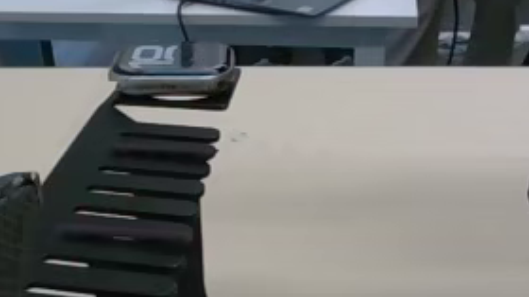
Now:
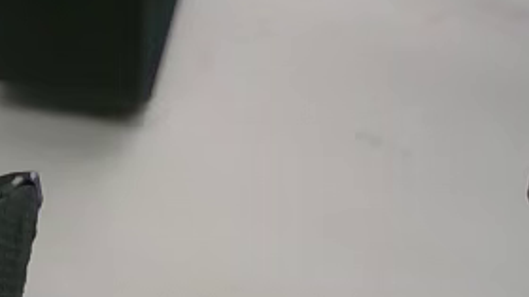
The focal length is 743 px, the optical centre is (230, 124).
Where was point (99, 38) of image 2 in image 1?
out of view
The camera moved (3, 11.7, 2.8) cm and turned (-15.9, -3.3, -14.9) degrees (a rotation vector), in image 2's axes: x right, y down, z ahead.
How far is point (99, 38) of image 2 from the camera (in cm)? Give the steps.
Same point in image 1: out of view, so can't triangulate
Estimated depth ≈ 21.1 cm
